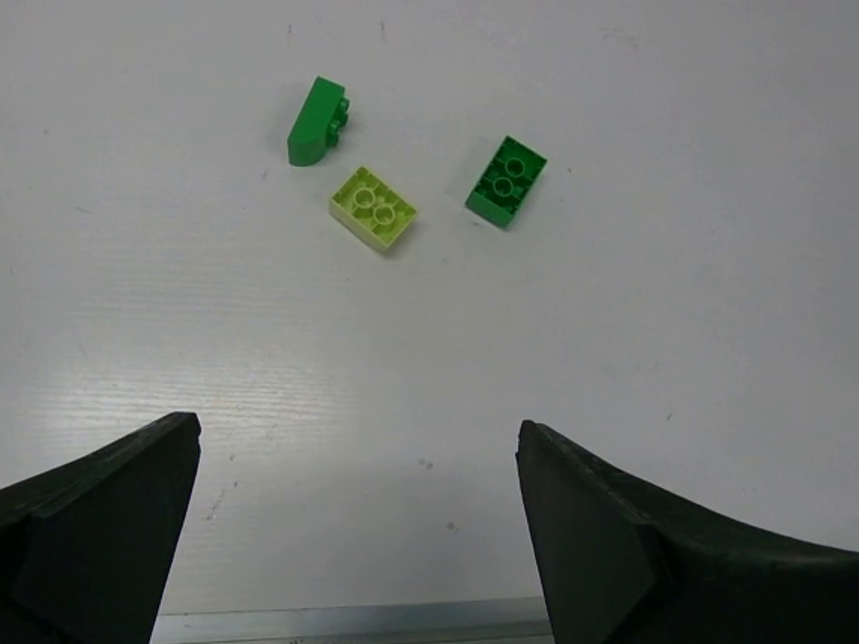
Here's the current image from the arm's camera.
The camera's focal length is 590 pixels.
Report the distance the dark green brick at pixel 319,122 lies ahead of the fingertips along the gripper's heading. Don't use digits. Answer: twenty-six centimetres
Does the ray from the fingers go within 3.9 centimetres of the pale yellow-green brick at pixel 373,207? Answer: no
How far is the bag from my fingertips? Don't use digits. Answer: not in this picture
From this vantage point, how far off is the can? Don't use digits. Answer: no can visible
